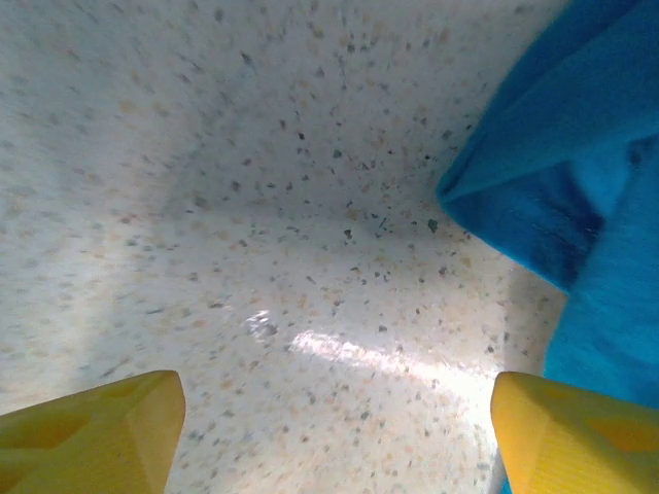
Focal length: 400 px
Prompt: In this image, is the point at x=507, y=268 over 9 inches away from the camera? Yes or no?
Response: no

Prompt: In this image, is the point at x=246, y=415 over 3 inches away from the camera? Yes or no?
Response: yes

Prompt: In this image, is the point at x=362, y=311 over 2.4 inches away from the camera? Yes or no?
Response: yes

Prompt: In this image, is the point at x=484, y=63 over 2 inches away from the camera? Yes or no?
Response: yes

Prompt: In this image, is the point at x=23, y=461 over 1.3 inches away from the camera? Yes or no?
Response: yes

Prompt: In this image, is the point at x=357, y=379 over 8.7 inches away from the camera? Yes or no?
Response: no

